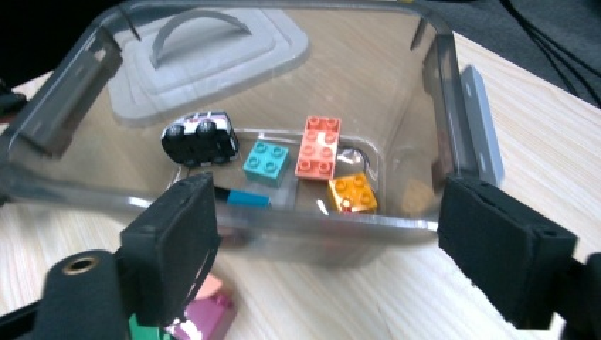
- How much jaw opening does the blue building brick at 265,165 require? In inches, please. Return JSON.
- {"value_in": 1.4}
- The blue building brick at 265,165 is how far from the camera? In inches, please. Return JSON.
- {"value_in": 10.3}
